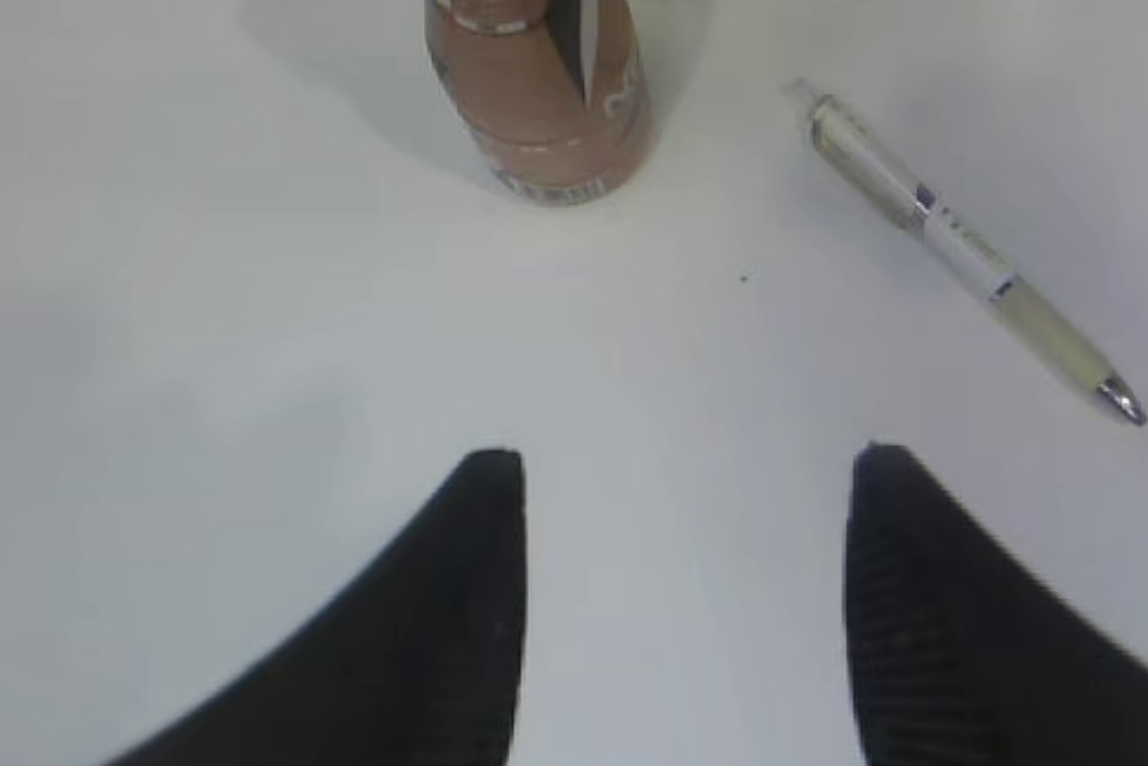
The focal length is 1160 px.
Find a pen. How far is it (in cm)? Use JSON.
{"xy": [838, 135], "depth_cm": 37.4}
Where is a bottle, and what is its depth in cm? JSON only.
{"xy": [529, 15], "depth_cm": 27.9}
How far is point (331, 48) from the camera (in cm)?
40.9
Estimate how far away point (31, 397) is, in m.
0.38
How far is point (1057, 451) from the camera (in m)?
0.34
